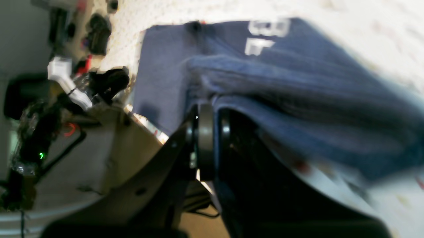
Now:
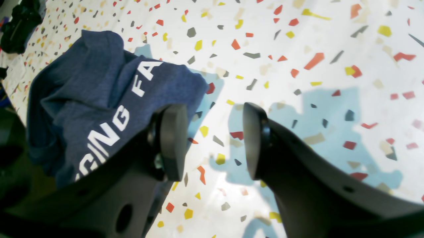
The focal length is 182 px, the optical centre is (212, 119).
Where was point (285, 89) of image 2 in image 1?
out of view
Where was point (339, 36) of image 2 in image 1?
out of view
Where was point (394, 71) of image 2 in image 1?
out of view
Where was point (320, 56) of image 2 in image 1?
out of view
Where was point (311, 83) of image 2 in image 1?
out of view
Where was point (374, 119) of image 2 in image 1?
out of view
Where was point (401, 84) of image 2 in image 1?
out of view
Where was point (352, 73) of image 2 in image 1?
out of view
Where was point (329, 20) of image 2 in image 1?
out of view
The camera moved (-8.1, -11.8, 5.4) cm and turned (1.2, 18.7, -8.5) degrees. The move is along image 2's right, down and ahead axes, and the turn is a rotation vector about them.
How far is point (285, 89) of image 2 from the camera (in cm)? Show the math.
Same point in image 1: out of view, so can't triangulate
Depth ≈ 18.5 cm
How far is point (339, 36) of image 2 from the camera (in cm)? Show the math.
Same point in image 1: out of view, so can't triangulate
Depth ≈ 17.7 cm
